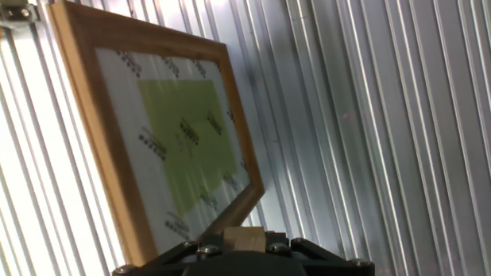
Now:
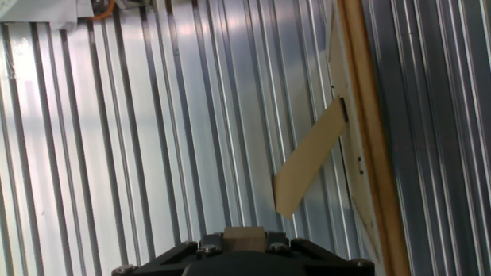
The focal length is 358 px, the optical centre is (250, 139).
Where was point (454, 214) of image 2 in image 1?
[357, 197]
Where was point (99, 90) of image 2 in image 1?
[3, 107]
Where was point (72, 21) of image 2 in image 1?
out of view
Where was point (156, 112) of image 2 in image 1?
[57, 122]
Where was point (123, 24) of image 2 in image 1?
[17, 40]
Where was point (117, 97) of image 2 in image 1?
[20, 111]
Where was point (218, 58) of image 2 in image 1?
hidden
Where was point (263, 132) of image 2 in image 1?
hidden
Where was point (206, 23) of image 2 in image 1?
hidden
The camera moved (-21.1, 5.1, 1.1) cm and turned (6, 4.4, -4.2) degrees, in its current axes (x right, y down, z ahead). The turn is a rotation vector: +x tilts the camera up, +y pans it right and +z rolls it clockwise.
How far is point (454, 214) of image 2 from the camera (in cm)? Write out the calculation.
Match in image 1: (357, 197)
Lens distortion: small
Without the rotation = (357, 197) rotated by (-6, -4.4, 4.2) degrees = (324, 242)
Shift in x = 324 - 454 = -130 px
Pixels from centre = 324 - 250 = 74 px
Depth = (focal length · move right - pixels from centre · move ahead) / shift = (358 · (-21.1) - 74 · 1.1) / (-130) = (-7553.8 - 81.4) / (-130) = -7635.2 / (-130) = 58.7 cm
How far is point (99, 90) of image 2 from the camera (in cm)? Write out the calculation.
Match in image 1: (3, 107)
Lens distortion: small
Without the rotation = (3, 107) rotated by (-6, -4.4, 4.2) degrees = (-36, 124)
Shift in x = -36 - 99 = -135 px
Pixels from centre = -36 - 250 = -286 px
Depth = (focal length · move right - pixels from centre · move ahead) / shift = (358 · (-21.1) - (-286) · 1.1) / (-135) = (-7553.8 - (-314.6)) / (-135) = -7239.2 / (-135) = 53.6 cm
